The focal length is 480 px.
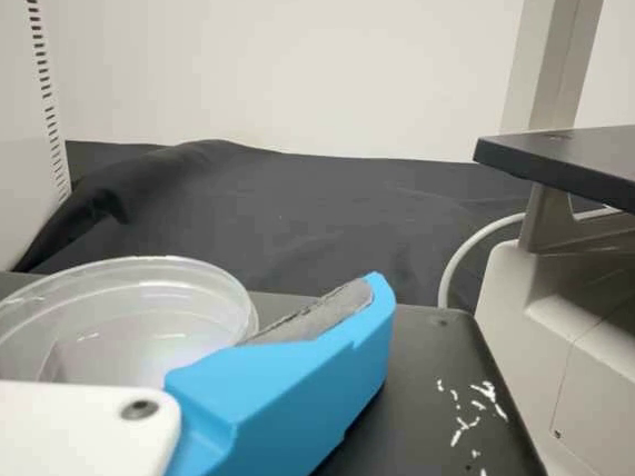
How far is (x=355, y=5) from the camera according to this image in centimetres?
99.4

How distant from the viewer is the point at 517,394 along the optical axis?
29.4cm

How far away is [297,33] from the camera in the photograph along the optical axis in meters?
1.02

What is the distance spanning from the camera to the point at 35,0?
19.29 inches

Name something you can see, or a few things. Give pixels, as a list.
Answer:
- clear round petri dish (106, 311)

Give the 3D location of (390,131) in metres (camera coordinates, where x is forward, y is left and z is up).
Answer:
(1.094, -0.166, 0.241)

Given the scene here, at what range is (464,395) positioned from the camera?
173 mm

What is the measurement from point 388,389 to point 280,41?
986mm

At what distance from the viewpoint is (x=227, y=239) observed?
592 millimetres

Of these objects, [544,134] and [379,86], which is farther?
[379,86]

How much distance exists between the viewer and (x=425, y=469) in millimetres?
144

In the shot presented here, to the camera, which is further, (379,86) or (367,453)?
(379,86)

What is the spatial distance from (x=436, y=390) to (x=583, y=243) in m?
0.17

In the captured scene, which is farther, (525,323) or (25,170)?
(25,170)

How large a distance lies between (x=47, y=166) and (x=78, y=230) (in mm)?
76

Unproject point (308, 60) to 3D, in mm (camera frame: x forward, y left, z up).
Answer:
(1043, 19, 383)

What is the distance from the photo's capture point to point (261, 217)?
66.5 cm

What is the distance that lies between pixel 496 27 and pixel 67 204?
87.7 cm
